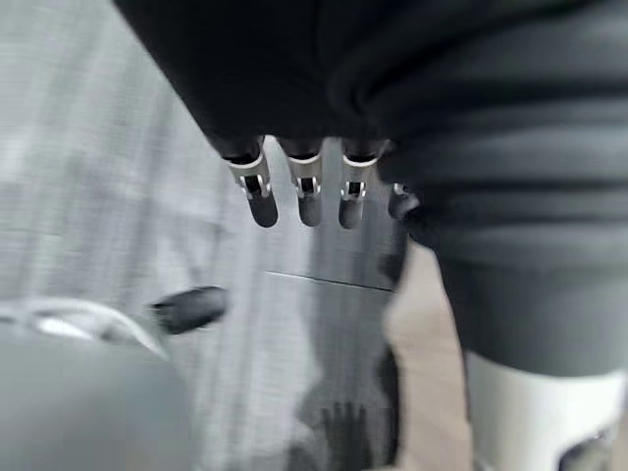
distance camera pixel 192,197 541 mm
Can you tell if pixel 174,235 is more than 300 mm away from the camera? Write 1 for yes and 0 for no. 1
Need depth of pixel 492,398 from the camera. 70 mm
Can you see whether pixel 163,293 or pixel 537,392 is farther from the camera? pixel 163,293
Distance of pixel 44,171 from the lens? 479 mm
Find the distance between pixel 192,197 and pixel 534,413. 567 mm
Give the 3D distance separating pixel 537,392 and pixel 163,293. 550 mm
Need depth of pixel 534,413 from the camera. 64 mm
